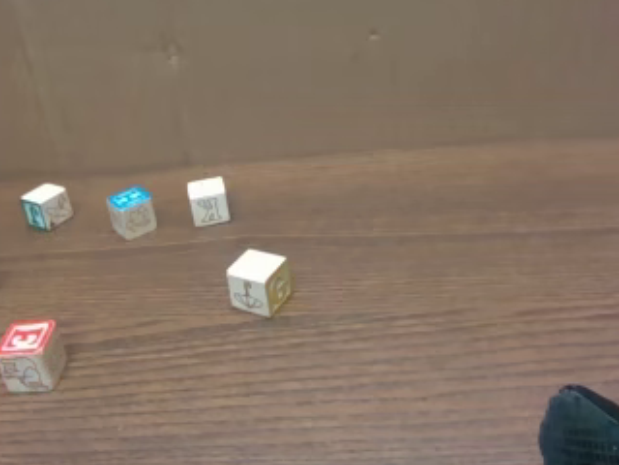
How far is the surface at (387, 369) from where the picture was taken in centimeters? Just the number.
36.2
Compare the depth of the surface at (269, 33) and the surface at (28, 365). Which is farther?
surface at (269, 33)
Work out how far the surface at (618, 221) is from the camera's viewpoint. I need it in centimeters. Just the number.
46.9
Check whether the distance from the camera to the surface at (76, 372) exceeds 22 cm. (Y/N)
Y
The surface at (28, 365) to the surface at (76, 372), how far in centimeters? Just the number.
3.1
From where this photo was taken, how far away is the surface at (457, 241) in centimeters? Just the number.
46.8
